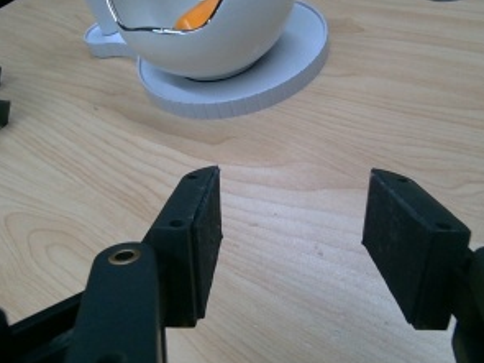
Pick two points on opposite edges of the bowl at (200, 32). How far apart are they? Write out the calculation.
Real size: about 10.9 cm
Edges: (120, 33), (279, 33)
Apparent size = 279 - 120 = 159 px
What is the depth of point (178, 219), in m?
0.08
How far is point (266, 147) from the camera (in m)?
0.24
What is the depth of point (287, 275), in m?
0.19
